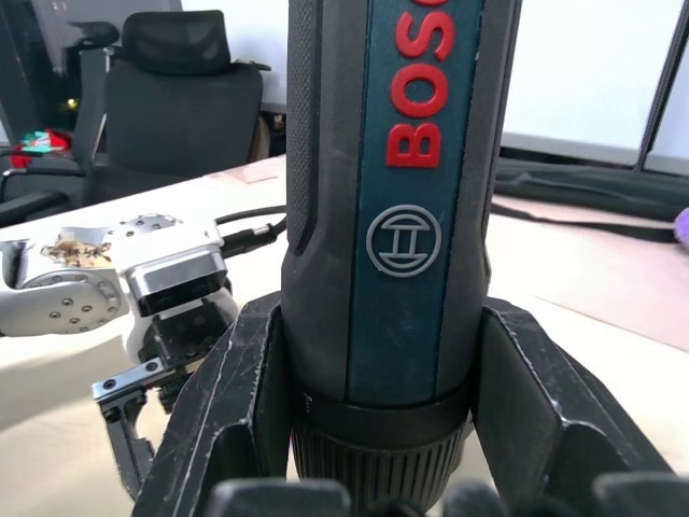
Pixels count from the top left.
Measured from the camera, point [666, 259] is 43.7 cm away.
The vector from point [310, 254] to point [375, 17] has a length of 3.6 cm.
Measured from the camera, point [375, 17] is 6.0 cm away.
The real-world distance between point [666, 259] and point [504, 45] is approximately 48.7 cm.
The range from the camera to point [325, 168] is 6.5 cm.
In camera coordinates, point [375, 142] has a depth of 6.3 cm.
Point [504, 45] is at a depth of 6.2 cm.
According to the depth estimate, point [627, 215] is 53.2 cm from the camera.
